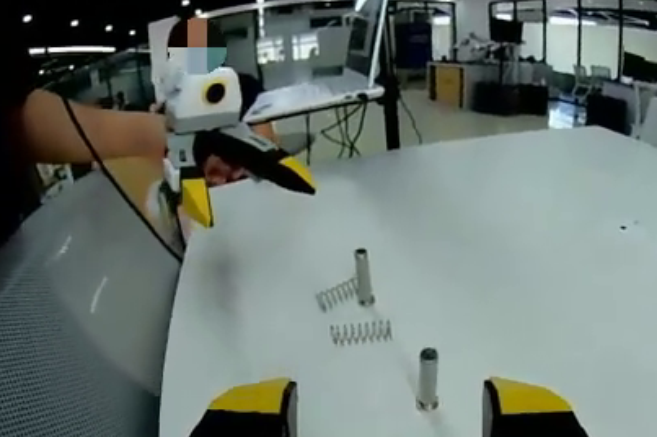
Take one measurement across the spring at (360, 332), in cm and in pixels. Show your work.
Actual size ≈ 5.2 cm
Opposite edges: (331, 335), (389, 330)
Apparent size = √((389 − 331)² + (335 − 330)²) = 58 px
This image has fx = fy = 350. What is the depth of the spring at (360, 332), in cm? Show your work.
Distance = focal length × actual size / apparent size = 350 × 5.2 / 58 = 31.4 cm
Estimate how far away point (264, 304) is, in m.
0.338
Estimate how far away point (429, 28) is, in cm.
489.4
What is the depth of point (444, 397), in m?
0.231
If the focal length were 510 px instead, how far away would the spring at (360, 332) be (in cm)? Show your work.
Distance = focal length × actual size / apparent size = 510 × 5.2 / 58 = 45.7 cm
